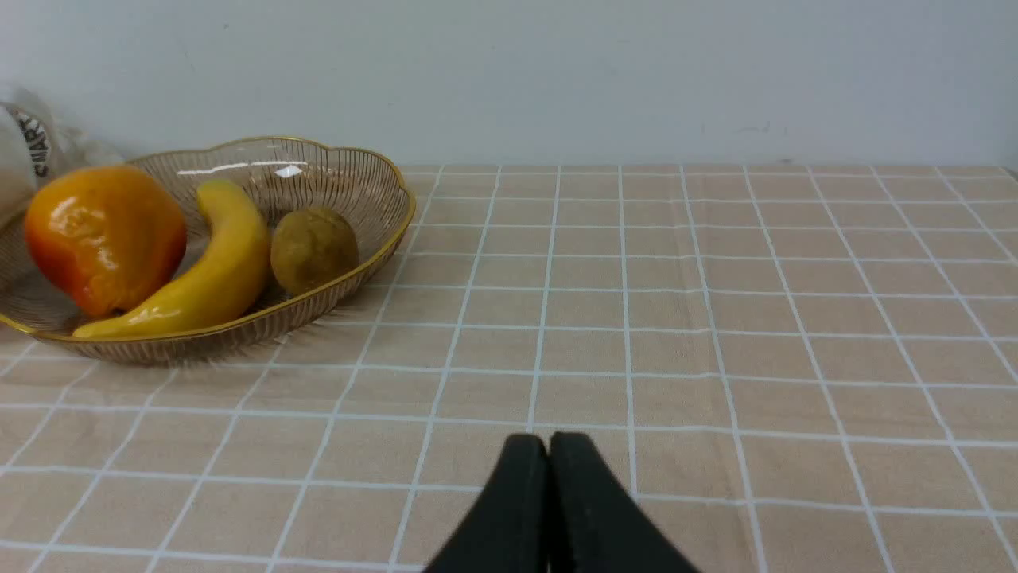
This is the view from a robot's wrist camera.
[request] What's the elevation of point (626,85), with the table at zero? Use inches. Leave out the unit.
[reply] 2.5
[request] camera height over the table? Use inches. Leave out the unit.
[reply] 9.6
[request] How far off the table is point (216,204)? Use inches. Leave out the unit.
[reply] 1.5
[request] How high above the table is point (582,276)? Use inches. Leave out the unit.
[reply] 0.0
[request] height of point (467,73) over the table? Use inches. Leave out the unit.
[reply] 2.8
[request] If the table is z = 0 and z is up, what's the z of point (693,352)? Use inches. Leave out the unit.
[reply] 0.0
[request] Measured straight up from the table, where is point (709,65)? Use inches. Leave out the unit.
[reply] 3.0
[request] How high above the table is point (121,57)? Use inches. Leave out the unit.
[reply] 3.3
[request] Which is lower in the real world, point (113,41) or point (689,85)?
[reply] point (689,85)
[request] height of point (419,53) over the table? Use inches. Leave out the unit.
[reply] 3.4
